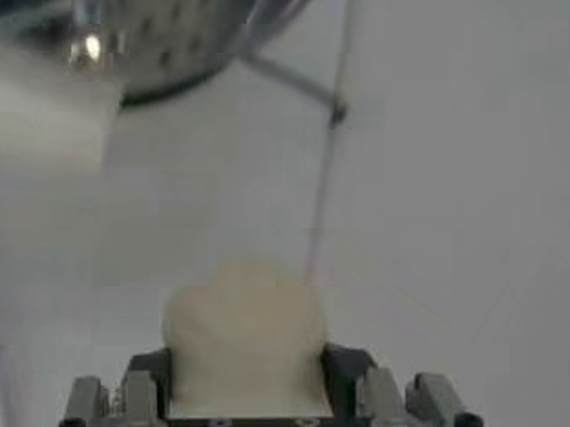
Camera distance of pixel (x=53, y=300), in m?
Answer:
About 0.439 m from the camera.
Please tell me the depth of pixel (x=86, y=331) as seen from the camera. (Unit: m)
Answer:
I'd say 0.451 m.
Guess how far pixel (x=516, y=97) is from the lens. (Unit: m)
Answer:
It's about 0.734 m away.
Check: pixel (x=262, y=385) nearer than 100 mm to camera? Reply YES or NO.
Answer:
NO
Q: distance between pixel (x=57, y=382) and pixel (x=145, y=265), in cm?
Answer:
My estimate is 11.2 cm.
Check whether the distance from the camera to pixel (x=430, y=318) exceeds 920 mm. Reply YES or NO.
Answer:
NO
